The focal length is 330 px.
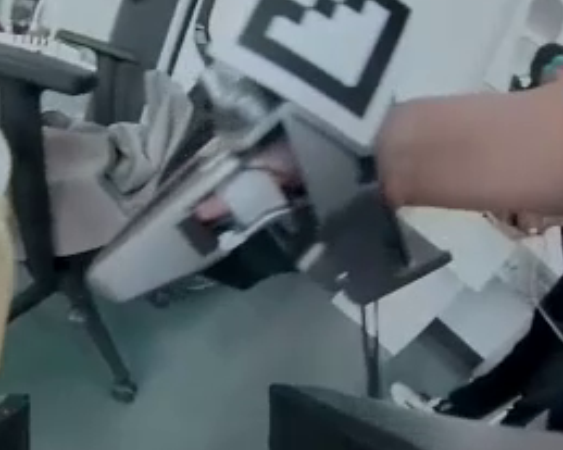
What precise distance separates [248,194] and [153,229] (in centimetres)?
4.3

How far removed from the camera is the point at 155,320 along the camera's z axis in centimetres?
101.2

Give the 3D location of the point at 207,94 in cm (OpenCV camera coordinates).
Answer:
(-3.5, -6.8, 16.3)

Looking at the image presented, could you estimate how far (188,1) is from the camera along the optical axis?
83.8 centimetres

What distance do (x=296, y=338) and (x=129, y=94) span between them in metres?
1.11

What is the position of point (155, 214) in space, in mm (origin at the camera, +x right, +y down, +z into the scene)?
(-54, -5, 137)

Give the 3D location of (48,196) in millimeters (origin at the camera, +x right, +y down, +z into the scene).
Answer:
(-338, -46, 402)

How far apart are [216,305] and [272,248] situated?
1.14 meters

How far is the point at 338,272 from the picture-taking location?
16.5 centimetres

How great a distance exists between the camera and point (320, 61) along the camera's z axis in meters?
0.12

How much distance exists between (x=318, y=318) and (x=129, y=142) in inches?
48.75

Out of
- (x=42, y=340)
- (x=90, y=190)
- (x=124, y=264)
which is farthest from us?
(x=42, y=340)

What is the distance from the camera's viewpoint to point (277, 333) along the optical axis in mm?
1323

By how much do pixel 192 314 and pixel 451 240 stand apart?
0.99 meters

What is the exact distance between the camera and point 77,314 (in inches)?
25.54

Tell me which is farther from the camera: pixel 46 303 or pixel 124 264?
pixel 46 303

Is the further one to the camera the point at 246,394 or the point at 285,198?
the point at 246,394

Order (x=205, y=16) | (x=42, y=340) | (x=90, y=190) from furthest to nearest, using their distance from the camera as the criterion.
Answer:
(x=205, y=16)
(x=42, y=340)
(x=90, y=190)

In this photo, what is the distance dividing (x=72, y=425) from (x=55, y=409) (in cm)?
5.8

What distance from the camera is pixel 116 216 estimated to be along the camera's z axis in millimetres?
506

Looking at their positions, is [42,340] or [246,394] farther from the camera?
[246,394]

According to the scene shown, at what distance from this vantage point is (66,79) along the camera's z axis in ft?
0.98

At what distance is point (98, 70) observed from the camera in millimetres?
785
